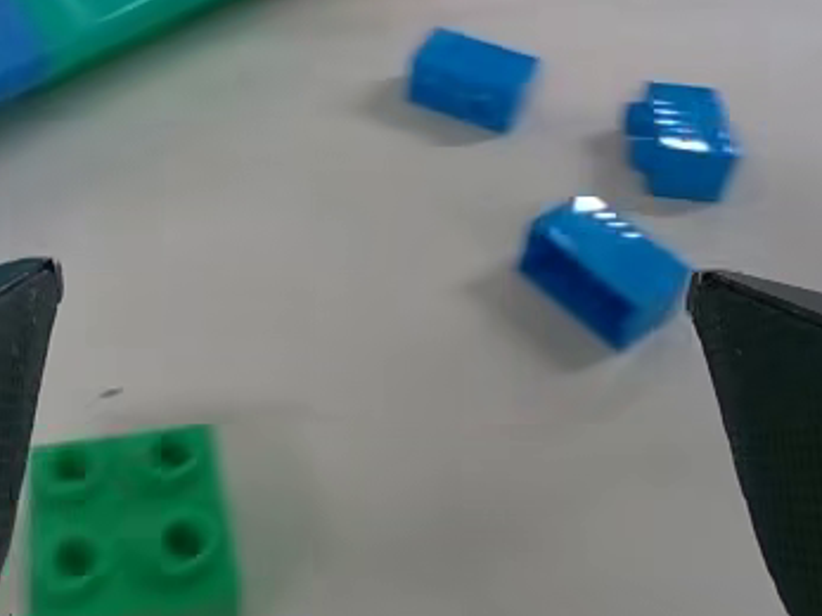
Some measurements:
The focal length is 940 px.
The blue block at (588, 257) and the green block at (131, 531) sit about 11.4 cm from each other.
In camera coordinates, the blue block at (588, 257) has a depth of 20.3 cm.
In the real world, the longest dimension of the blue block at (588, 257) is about 3.4 cm.
